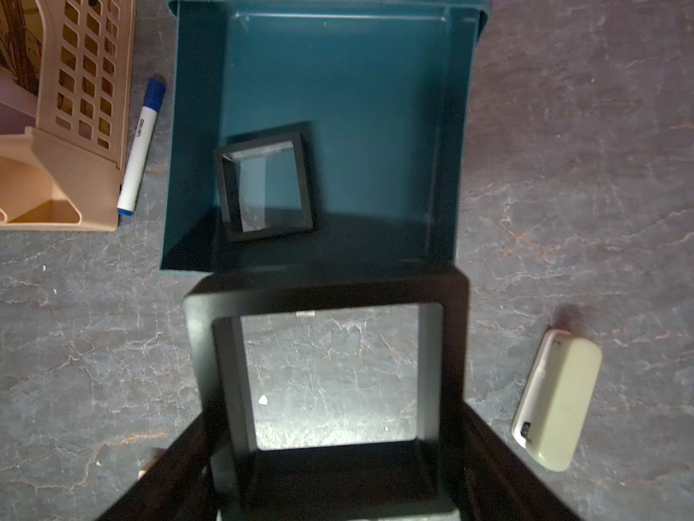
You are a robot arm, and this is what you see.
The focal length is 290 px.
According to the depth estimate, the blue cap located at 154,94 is 310 mm from the camera.
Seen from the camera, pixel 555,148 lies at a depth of 297 mm.
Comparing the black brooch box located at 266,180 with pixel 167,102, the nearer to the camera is the black brooch box located at 266,180.
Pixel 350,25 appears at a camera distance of 224 mm.
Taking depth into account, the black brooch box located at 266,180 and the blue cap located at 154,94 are 201 mm apart.
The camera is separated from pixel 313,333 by 300 mm.
